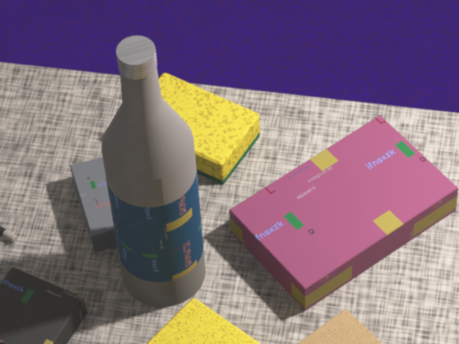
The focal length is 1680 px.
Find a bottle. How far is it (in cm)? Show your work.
Position in the image: (153, 185)
Endpoints: (105, 176), (196, 165)
Size in the image = √((196 - 105)² + (176 - 165)²) = 92 px
True size ≈ 7.5 cm
Depth = focal length × true size / size in the image = 1680 × 7.5 / 92 = 137.0 cm
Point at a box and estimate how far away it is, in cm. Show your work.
Position in the image: (343, 211)
Endpoints: (261, 264), (423, 156)
Size in the image = √((423 - 261)² + (264 - 156)²) = 195 px
True size ≈ 18.1 cm
Depth = focal length × true size / size in the image = 1680 × 18.1 / 195 = 155.9 cm
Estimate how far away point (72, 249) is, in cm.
154.4
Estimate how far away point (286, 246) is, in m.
1.49
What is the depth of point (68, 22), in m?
2.99
